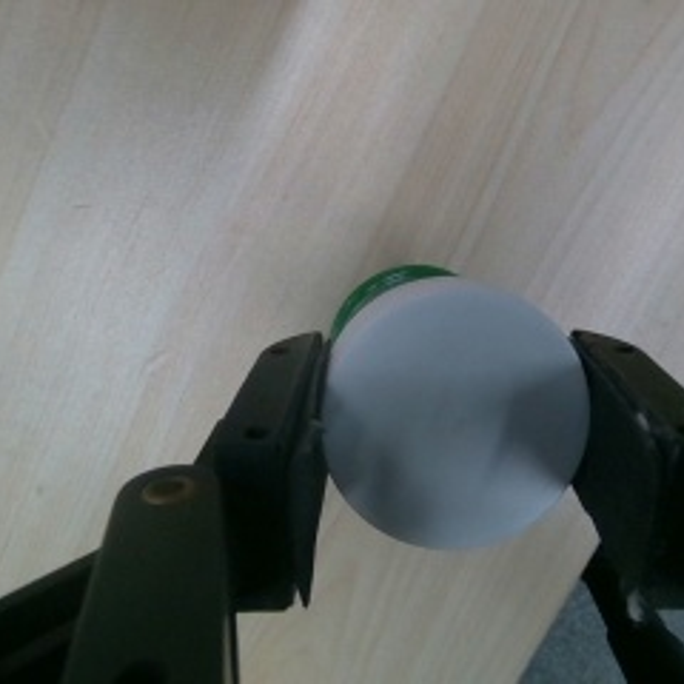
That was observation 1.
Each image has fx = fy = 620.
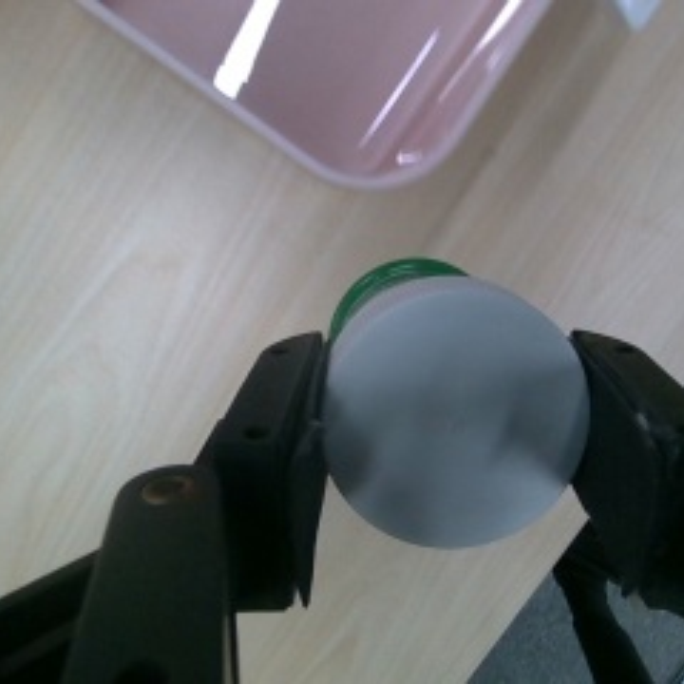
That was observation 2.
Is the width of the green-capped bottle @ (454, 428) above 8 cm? No
